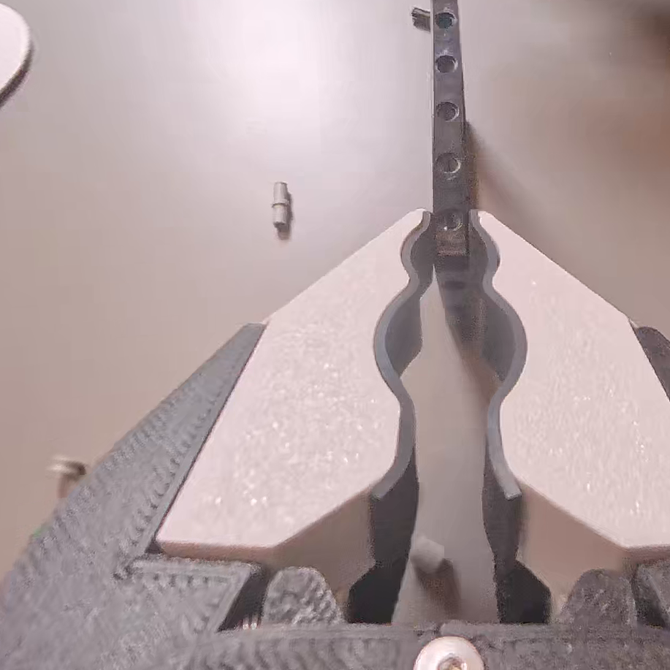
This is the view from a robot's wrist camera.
The estimated depth of pixel (141, 240) from the camera is 21.4 cm.
Of the two, pixel (293, 335) and pixel (169, 565), the farther is pixel (293, 335).
The range from the camera to pixel (64, 41) is 25.0 cm.
Pixel (285, 242) is at a depth of 20.5 cm.
In camera coordinates, pixel (462, 297) has a depth of 16.9 cm.
Along the camera's viewing axis, pixel (297, 416) is 8.4 cm out.
Straight-line distance, pixel (293, 335) to pixel (285, 242): 11.2 cm.
